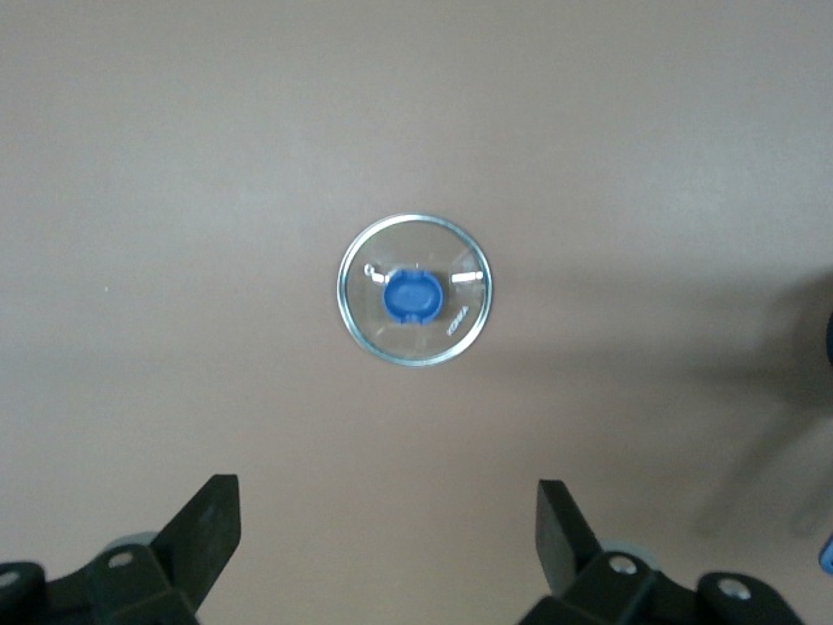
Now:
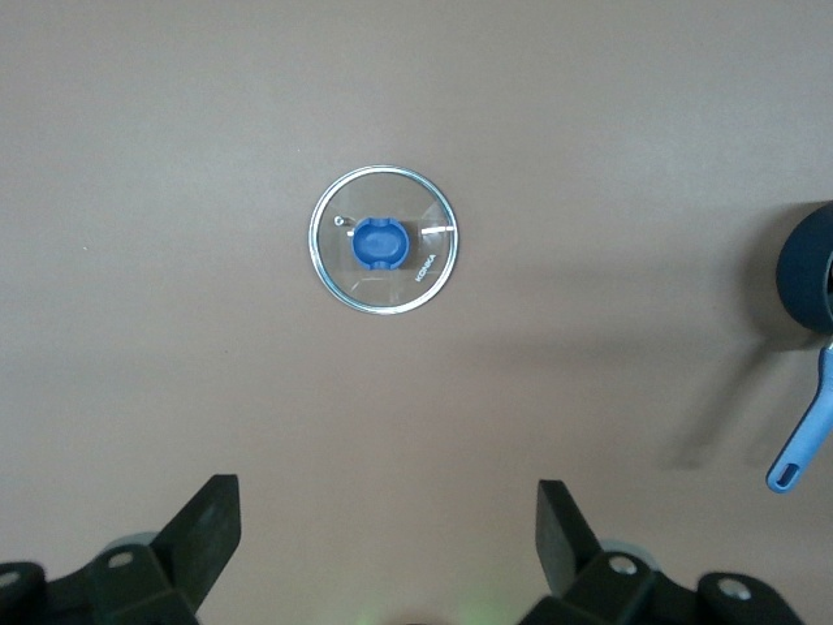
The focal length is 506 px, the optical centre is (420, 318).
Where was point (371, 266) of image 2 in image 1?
[402, 319]
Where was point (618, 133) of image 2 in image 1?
[663, 186]
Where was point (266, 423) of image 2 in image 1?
[284, 474]
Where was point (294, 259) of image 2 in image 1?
[321, 306]
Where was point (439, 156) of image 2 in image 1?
[475, 205]
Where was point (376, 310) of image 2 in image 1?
[402, 362]
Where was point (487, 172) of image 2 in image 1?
[524, 223]
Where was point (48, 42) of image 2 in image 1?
[82, 82]
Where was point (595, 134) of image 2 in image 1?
[638, 187]
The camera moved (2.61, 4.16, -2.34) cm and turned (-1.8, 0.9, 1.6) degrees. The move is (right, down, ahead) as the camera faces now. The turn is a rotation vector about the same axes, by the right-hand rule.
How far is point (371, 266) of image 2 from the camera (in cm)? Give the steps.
In image 1: (402, 319)
Lens distortion: small
Without the rotation = (402, 319) rotated by (1.8, -0.9, -1.6) degrees = (394, 304)
Disparity in y = 304 - 266 = 38 px
Pixels from centre = 304 - 318 = -14 px
Depth = (focal length · move down - pixels from centre · move ahead) / disparity = (506 · 4.16 - (-14) · (-2.34)) / 38 = (2104.96 - 32.76) / 38 = 2072.2 / 38 = 54.5 cm
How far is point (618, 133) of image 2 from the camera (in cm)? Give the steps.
In image 1: (663, 186)
Lens distortion: small
Without the rotation = (663, 186) rotated by (1.8, -0.9, -1.6) degrees = (651, 163)
Disparity in x = 651 - 618 = 33 px
Pixels from centre = 651 - 420 = 231 px
Depth = (focal length · move right - pixels from centre · move ahead) / disparity = (506 · 2.61 - 231 · (-2.34)) / 33 = (1320.66 - (-540.54)) / 33 = 1861.2 / 33 = 56.4 cm
